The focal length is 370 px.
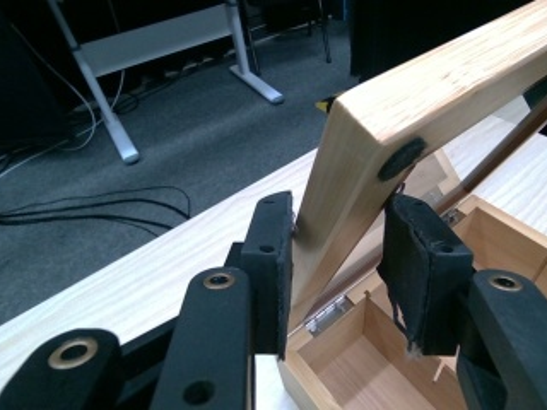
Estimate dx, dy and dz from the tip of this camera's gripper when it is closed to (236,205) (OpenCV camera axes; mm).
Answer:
(-65, -7, 362)

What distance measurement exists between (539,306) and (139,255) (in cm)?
42.9

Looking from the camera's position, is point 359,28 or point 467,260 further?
point 359,28

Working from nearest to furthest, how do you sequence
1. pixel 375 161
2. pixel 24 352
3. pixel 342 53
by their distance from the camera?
pixel 375 161
pixel 24 352
pixel 342 53

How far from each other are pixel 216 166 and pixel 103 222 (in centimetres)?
49.4

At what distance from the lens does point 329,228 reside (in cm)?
9.1

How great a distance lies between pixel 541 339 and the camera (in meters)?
0.05

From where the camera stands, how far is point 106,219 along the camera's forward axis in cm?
149.5

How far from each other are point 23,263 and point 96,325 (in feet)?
4.02

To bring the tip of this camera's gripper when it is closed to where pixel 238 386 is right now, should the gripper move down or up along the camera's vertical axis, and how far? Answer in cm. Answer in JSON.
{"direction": "down", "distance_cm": 1.6}

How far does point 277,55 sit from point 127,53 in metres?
0.96

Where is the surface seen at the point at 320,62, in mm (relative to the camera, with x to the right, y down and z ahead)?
(297, -893, 2299)

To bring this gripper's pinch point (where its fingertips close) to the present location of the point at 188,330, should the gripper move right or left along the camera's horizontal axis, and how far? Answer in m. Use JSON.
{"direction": "left", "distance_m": 0.033}

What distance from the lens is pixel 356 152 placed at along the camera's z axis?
68mm

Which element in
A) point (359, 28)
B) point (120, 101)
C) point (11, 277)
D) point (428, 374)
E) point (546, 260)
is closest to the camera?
point (428, 374)

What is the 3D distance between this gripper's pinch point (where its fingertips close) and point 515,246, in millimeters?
268

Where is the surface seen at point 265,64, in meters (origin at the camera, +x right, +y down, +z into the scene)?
(-0.044, -0.898, 2.373)

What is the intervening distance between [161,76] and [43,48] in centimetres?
63.1

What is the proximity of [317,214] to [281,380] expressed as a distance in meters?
0.26

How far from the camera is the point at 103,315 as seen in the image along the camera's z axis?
385mm

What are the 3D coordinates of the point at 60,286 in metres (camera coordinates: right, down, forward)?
(-0.695, 0.267, 1.284)

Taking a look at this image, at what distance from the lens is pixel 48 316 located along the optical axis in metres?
0.40

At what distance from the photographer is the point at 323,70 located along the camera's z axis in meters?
2.20

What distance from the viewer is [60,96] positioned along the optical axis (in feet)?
6.79

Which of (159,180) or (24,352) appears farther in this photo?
(159,180)

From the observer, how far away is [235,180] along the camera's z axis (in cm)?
156.7

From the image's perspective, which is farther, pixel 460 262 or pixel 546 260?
pixel 546 260
